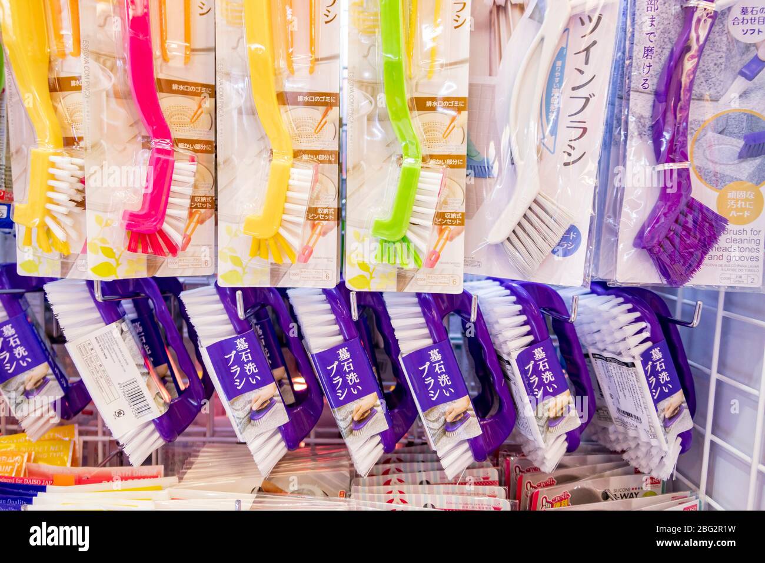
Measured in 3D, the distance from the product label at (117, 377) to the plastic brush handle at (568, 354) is 35 cm.
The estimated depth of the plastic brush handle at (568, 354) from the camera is 52 cm.
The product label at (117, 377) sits 48 cm from the camera.
